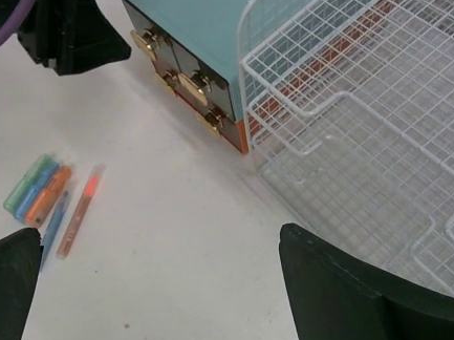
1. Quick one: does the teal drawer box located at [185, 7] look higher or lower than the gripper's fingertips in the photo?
higher
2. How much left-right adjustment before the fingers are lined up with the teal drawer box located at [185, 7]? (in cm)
1.7 cm right
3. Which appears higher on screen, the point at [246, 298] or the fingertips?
the fingertips
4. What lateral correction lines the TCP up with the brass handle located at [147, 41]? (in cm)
2.0 cm left
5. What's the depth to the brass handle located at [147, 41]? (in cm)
41.6 cm
